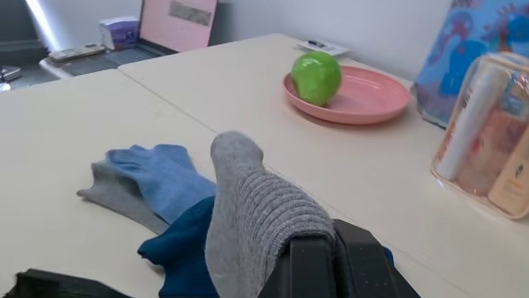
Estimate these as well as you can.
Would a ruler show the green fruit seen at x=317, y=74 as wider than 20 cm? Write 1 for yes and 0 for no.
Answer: 0
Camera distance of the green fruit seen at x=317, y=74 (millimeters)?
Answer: approximately 509 mm
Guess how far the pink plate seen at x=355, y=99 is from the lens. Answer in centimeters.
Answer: approximately 57.2 cm
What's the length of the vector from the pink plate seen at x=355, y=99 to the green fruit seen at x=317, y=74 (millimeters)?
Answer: approximately 92 mm
